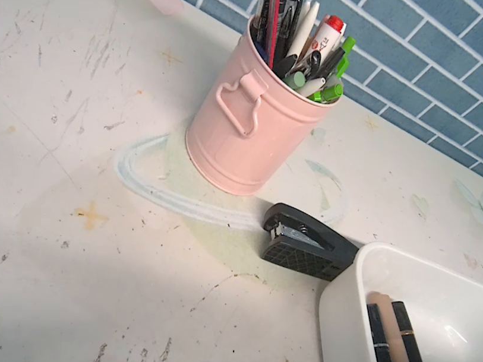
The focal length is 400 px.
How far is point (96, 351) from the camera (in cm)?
24.7
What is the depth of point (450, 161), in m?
0.699
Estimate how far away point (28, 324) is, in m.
0.234
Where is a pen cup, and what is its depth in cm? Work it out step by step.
Location: (252, 122)
Opposite edges: (213, 88), (289, 155)
Apparent size = sqrt((289 - 213)**2 + (155 - 88)**2) = 101 px
Actual size ~ 8.2 cm
Depth = focal length * actual size / apparent size = 400 * 8.2 / 101 = 32.5 cm
